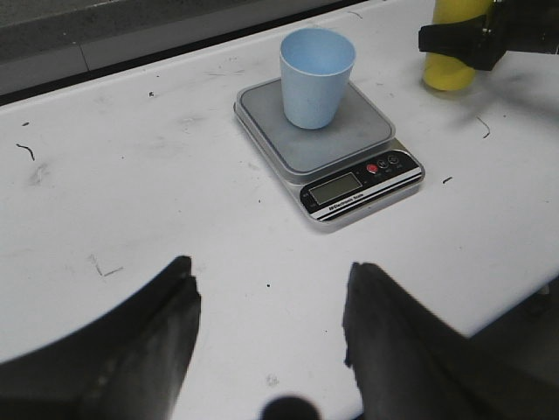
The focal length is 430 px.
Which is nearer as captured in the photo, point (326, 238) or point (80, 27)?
point (326, 238)

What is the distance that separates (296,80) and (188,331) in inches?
13.10

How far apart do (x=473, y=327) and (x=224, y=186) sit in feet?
0.900

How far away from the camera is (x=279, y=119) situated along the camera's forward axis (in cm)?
47.5

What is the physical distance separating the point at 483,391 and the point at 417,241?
38.3cm

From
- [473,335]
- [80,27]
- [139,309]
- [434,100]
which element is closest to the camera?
[139,309]

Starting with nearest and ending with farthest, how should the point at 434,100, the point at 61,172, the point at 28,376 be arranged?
1. the point at 28,376
2. the point at 61,172
3. the point at 434,100

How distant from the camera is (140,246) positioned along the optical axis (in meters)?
0.413

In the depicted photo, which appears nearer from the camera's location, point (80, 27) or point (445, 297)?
point (445, 297)

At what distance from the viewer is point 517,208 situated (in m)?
0.464

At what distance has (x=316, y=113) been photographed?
442 mm

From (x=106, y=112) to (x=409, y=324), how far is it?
513mm

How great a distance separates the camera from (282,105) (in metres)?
0.488

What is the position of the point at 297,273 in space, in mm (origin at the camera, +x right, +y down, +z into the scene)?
(16, 78, 403)

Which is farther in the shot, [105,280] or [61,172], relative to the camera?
[61,172]

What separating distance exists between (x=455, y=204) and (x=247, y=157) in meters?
0.234

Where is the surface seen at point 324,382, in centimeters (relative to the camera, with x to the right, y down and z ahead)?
(3.6, 15.4, 34.6)

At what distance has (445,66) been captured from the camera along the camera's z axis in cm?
53.5

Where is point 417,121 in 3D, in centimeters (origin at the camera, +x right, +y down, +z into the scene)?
(17.2, -8.7, 54.1)

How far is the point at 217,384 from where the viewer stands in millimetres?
341

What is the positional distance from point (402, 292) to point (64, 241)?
1.289ft

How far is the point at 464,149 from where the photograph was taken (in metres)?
0.515

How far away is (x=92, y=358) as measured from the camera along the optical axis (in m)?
0.069
